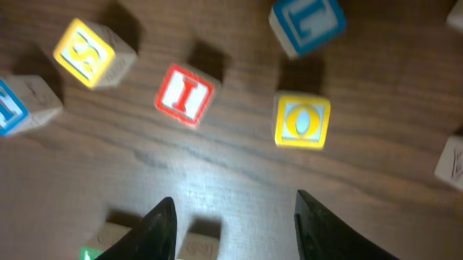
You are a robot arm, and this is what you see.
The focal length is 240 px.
Operator: How far must the arm move sideways so the gripper is aligned with the block near (x=92, y=53) in inches?
Robot: 3.3 in left
Operator: fingertips to the wooden cube near (x=200, y=245), forward component along the gripper's pointing direction only in inches?
Robot: 2.4 in
Operator: The block near (x=92, y=53): still ahead of the fingertips after they advance 5 in in the direction they face? Yes or no?
Robot: no
Operator: State the up/down offset of the wooden cube near (x=200, y=245) from the gripper's pointing line in the gripper's frame. (Unit: inches)
Robot: 3.7 in down
Operator: Operator question: is the wooden cube near (x=200, y=245) to the gripper's left in this view? Yes or no?
Robot: yes
